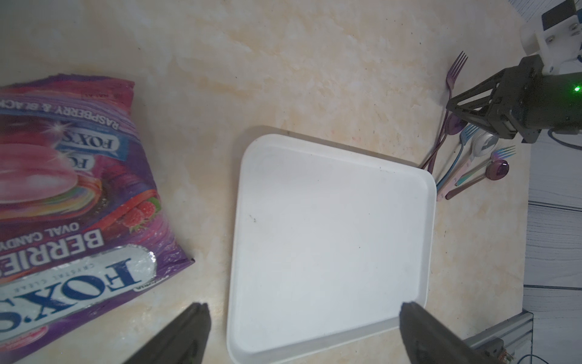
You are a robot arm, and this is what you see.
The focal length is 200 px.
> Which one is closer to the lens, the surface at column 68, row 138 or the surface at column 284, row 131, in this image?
the surface at column 68, row 138
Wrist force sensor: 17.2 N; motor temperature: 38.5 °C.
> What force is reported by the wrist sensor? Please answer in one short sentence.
The wrist sensor reports a force of 17.2 N.
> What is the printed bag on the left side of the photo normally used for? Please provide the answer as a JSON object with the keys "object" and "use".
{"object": "candy bag", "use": "packaging and storing candy"}
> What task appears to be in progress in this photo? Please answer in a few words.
Picking up or arranging cutlery
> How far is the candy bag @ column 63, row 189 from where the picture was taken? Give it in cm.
approx. 12.8 centimetres
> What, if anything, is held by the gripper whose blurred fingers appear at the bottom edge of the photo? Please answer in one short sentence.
That gripper does not appear to be holding anything.
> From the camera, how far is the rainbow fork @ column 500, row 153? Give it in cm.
approx. 45.7 centimetres
